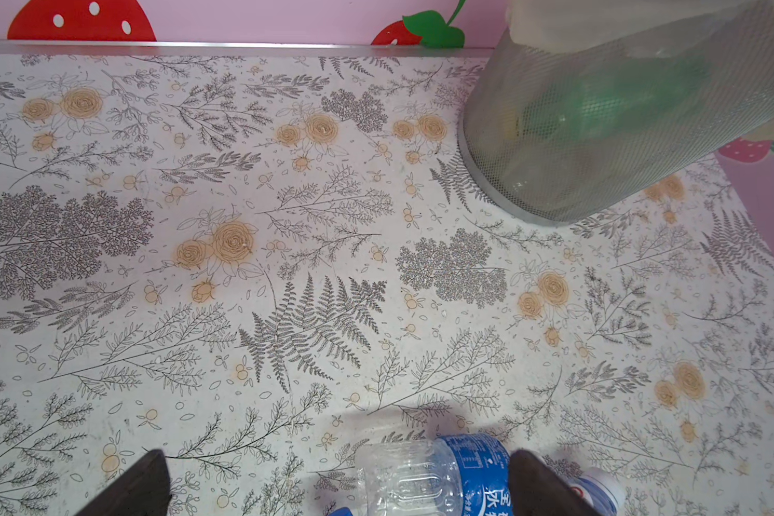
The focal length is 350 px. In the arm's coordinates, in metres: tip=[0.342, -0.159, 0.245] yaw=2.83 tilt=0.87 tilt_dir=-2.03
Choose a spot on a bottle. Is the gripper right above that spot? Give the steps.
Bottle: at (434, 486)
Where the gripper would land: (299, 433)
Error right in the picture ≈ 0.098 m
Error up in the picture ≈ -0.033 m
Picture right, in the arm's axes = (cos(yaw), sin(yaw)) = (cos(2.83), sin(2.83)) = (-0.952, 0.307)
Picture up, in the arm's axes = (-sin(yaw), cos(yaw)) = (-0.307, -0.952)
Move = error right × picture right + error up × picture up = 0.098 × (-0.952, 0.307) + (-0.033) × (-0.307, -0.952) = (-0.083, 0.062) m
Target = tip + move = (0.342, -0.159) + (-0.083, 0.062) = (0.259, -0.097) m
Distance to move = √((-0.083)² + 0.062²) = 0.104 m
Lined up (within 0.02 m)? 0.104 ≥ 0.02, so no
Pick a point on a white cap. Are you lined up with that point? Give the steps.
White cap: at (607, 480)
Where the gripper would land: (299, 433)
Error right in the picture ≈ 0.264 m
Error up in the picture ≈ -0.036 m
Picture right, in the arm's axes = (cos(yaw), sin(yaw)) = (cos(2.83), sin(2.83)) = (-0.952, 0.307)
Picture up, in the arm's axes = (-sin(yaw), cos(yaw)) = (-0.307, -0.952)
Move = error right × picture right + error up × picture up = 0.264 × (-0.952, 0.307) + (-0.036) × (-0.307, -0.952) = (-0.240, 0.115) m
Target = tip + move = (0.342, -0.159) + (-0.240, 0.115) = (0.102, -0.044) m
Distance to move = √((-0.240)² + 0.115²) = 0.266 m
Lined up (within 0.02 m)? 0.266 ≥ 0.02, so no
